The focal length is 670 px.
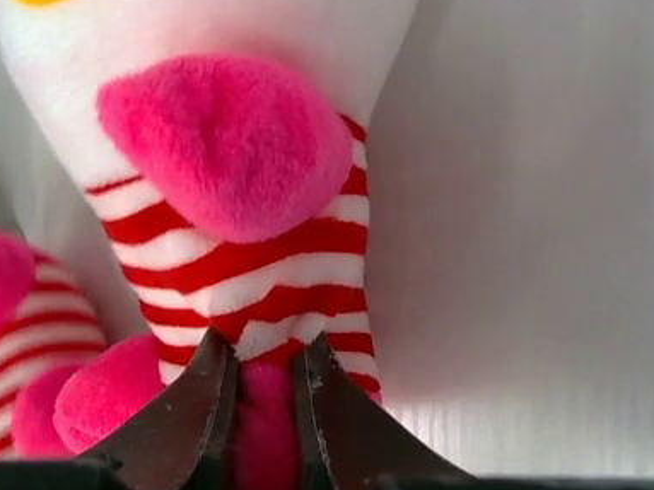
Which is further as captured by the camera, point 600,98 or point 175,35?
point 600,98

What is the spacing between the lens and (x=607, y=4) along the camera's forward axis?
0.138 meters

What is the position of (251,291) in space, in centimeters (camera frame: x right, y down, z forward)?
(-1.3, 0.8, 11.7)

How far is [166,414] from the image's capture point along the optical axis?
0.090 metres

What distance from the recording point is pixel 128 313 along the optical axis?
25.4cm

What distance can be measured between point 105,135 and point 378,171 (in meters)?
0.077

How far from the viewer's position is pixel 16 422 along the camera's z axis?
0.193 meters

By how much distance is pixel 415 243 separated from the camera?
173 millimetres

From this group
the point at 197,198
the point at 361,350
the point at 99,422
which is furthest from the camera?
the point at 99,422

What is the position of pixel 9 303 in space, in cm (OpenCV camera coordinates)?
(-10.7, 2.0, 22.0)

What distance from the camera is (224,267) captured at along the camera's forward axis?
117 millimetres

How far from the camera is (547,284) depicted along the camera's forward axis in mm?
153

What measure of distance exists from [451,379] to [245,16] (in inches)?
4.07

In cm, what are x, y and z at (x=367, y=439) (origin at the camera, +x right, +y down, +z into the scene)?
(0.5, 2.4, 8.3)

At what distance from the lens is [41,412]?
0.620 feet

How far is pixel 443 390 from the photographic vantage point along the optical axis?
6.82 inches

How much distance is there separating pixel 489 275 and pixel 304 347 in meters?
0.060

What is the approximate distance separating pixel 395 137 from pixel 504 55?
1.33 inches

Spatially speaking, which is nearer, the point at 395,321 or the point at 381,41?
the point at 381,41

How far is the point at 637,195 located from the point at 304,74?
0.073 m

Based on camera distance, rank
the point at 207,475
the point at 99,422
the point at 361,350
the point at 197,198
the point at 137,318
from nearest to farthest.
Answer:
the point at 207,475 < the point at 197,198 < the point at 361,350 < the point at 99,422 < the point at 137,318

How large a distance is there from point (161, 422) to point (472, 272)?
97 millimetres

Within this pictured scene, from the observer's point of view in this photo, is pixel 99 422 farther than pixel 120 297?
No
